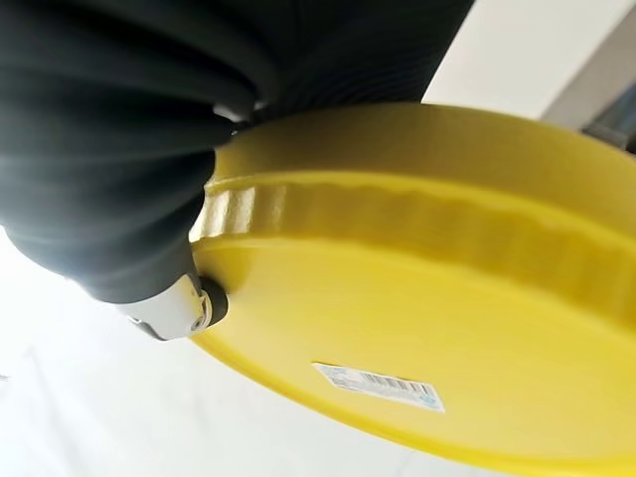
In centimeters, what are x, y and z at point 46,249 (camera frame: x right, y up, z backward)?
(-5.2, 0.1, -6.4)

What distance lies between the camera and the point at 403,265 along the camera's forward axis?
61mm

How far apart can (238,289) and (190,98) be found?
3.36 inches

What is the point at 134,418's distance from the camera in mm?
655

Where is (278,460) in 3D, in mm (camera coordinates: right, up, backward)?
(-42, -365, -558)

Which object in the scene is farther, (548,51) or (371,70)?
(548,51)

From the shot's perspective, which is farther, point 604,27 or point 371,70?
point 604,27

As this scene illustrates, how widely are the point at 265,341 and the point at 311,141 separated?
0.399ft

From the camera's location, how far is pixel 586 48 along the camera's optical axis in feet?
0.54

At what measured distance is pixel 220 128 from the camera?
59mm

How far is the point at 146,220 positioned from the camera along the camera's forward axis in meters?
0.06

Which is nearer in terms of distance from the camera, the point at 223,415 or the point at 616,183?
the point at 616,183

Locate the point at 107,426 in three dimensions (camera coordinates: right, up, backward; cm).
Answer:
(-42.1, -37.2, -67.9)

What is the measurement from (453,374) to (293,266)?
83 mm

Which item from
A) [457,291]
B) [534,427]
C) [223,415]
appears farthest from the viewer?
[223,415]

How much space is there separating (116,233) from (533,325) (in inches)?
4.20

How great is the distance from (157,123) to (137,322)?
0.07m

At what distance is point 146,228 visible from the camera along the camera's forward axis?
2.51 inches

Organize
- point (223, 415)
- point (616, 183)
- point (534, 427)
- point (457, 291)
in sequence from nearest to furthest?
point (616, 183)
point (457, 291)
point (534, 427)
point (223, 415)

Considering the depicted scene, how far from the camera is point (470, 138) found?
0.198 feet

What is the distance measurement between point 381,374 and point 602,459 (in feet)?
0.36

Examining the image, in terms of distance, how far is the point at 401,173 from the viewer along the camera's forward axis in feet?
0.20

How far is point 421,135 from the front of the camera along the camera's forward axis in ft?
0.21
